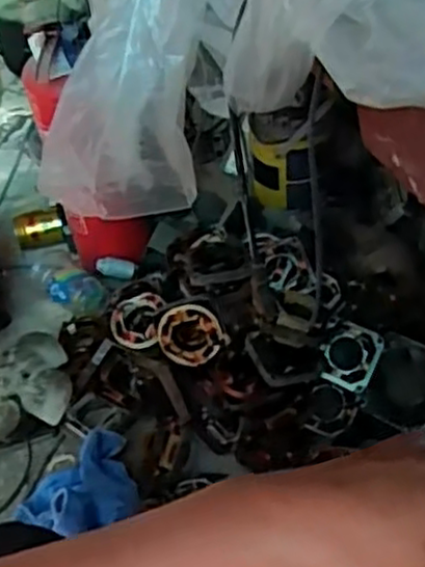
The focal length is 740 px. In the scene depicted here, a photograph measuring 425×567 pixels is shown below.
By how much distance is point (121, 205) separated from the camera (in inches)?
26.62

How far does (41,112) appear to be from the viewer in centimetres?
99.7

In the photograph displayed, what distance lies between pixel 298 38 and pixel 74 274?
0.760 meters

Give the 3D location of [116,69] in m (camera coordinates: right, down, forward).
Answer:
(-0.082, -0.185, 0.637)

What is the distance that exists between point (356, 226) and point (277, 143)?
187mm

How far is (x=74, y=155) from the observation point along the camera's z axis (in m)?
0.653

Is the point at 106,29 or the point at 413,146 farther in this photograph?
the point at 106,29

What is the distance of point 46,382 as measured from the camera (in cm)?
102.3

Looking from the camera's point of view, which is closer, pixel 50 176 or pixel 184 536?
pixel 184 536

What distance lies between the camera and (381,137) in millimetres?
523

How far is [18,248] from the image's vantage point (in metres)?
1.319

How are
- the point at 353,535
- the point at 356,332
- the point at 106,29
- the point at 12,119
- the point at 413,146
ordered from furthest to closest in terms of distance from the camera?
the point at 12,119
the point at 356,332
the point at 106,29
the point at 413,146
the point at 353,535

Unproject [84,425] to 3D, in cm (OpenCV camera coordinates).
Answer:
(-17.3, 19.2, 103.9)

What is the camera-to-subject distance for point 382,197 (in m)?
1.217

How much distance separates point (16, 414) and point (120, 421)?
133 mm

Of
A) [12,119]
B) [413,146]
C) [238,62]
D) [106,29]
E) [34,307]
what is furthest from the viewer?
[12,119]

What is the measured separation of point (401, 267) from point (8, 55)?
3.411ft

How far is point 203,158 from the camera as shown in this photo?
4.726 ft

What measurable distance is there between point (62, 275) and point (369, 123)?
730 millimetres

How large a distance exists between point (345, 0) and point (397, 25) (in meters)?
0.064

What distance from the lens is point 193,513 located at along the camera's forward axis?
32.4 centimetres

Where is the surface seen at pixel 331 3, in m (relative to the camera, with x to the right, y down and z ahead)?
(0.070, -0.164, 0.424)

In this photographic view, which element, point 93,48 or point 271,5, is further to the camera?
point 93,48
